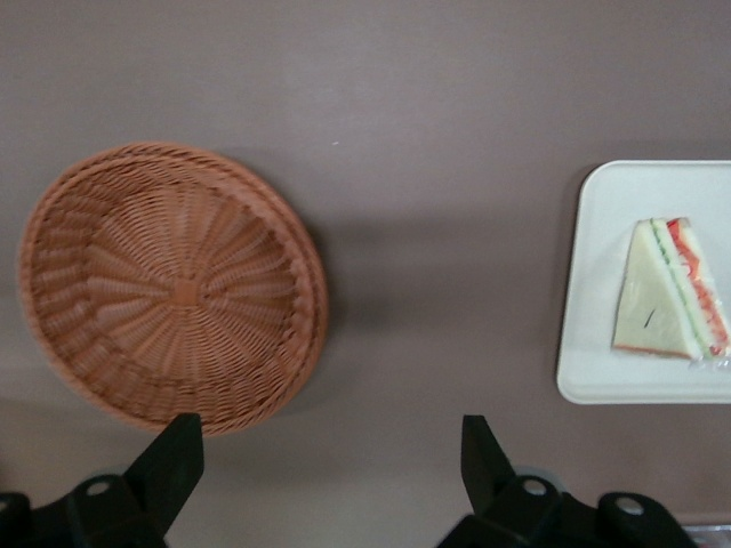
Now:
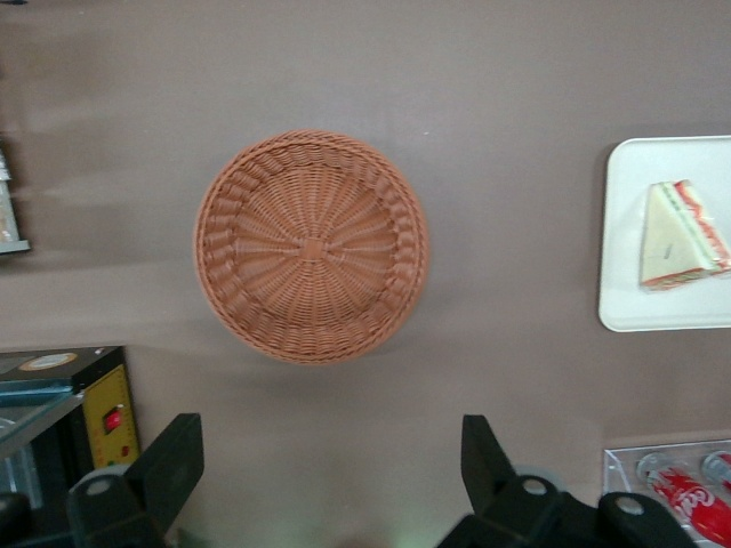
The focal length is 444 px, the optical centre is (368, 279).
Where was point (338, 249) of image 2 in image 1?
[219, 293]
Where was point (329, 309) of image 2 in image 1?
[214, 364]
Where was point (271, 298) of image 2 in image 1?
[140, 349]
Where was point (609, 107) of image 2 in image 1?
[588, 116]
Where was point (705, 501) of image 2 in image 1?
out of view
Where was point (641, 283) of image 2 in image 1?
[613, 346]
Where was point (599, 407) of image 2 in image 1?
hidden
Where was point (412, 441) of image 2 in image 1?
[323, 512]
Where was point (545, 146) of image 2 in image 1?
[497, 166]
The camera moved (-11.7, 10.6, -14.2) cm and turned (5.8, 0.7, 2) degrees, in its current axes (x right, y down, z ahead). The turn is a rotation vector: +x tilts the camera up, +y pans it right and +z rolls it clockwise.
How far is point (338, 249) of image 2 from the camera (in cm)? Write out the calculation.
In image 1: (219, 293)
Lens distortion: small
With the camera's turn undone = (219, 293) rotated by (-5.8, -0.7, -2) degrees = (213, 344)
Disparity in x = 213 - 338 = -125 px
Pixels from centre = 213 - 368 = -155 px
Depth = (focal length * move right - pixels from centre * move ahead) / disparity = (444 * (-11.7) - (-155) * (-14.2)) / (-125) = (-5194.8 - 2201) / (-125) = -7395.8 / (-125) = 59.2 cm
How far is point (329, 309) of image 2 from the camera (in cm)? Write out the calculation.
In image 1: (214, 364)
Lens distortion: small
With the camera's turn undone = (214, 364) rotated by (-5.8, -0.7, -2) degrees = (208, 418)
Disparity in x = 208 - 329 = -121 px
Pixels from centre = 208 - 368 = -160 px
Depth = (focal length * move right - pixels from centre * move ahead) / disparity = (444 * (-11.7) - (-160) * (-14.2)) / (-121) = (-5194.8 - 2272) / (-121) = -7466.8 / (-121) = 61.7 cm
